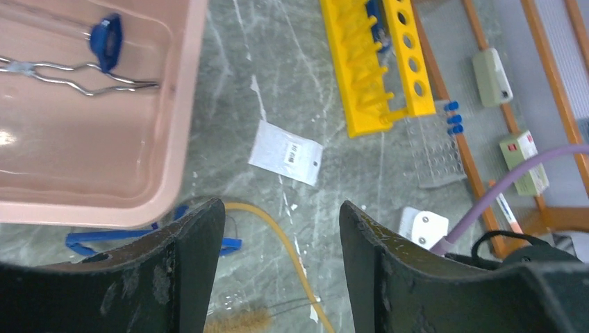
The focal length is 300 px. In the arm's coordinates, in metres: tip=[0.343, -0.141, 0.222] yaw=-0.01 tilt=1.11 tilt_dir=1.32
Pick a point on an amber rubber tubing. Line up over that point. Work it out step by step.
Amber rubber tubing: at (232, 206)
Spot straight below the gripper: (207, 211)
Error right in the picture ≈ 0.026 m
Error up in the picture ≈ 0.006 m
Picture right, in the arm's axes = (cos(yaw), sin(yaw)) = (cos(-0.01), sin(-0.01)) = (1.000, -0.010)
Picture up, in the arm's axes = (-sin(yaw), cos(yaw)) = (0.010, 1.000)
Move = error right × picture right + error up × picture up = 0.026 × (1.000, -0.010) + 0.006 × (0.010, 1.000) = (0.026, 0.006) m
New position = tip + move = (0.343, -0.141) + (0.026, 0.006) = (0.369, -0.135) m
Distance to move = √(0.026² + 0.006²) = 0.027 m
Already lined up (within 0.02 m)? 0.027 ≥ 0.02, so no
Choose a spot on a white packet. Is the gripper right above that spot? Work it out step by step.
White packet: at (287, 154)
Spot straight below the gripper: (207, 211)
Error right in the picture ≈ 0.095 m
Error up in the picture ≈ 0.075 m
Picture right, in the arm's axes = (cos(yaw), sin(yaw)) = (cos(-0.01), sin(-0.01)) = (1.000, -0.010)
Picture up, in the arm's axes = (-sin(yaw), cos(yaw)) = (0.010, 1.000)
Move = error right × picture right + error up × picture up = 0.095 × (1.000, -0.010) + 0.075 × (0.010, 1.000) = (0.096, 0.074) m
New position = tip + move = (0.343, -0.141) + (0.096, 0.074) = (0.439, -0.067) m
Distance to move = √(0.096² + 0.074²) = 0.121 m
Lined up (within 0.02 m)? 0.121 ≥ 0.02, so no
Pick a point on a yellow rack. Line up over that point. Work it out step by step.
Yellow rack: at (371, 118)
Spot straight below the gripper: (207, 211)
Error right in the picture ≈ 0.225 m
Error up in the picture ≈ 0.141 m
Picture right, in the arm's axes = (cos(yaw), sin(yaw)) = (cos(-0.01), sin(-0.01)) = (1.000, -0.010)
Picture up, in the arm's axes = (-sin(yaw), cos(yaw)) = (0.010, 1.000)
Move = error right × picture right + error up × picture up = 0.225 × (1.000, -0.010) + 0.141 × (0.010, 1.000) = (0.226, 0.139) m
New position = tip + move = (0.343, -0.141) + (0.226, 0.139) = (0.569, -0.002) m
Distance to move = √(0.226² + 0.139²) = 0.265 m
Already lined up (within 0.02 m)? 0.265 ≥ 0.02, so no
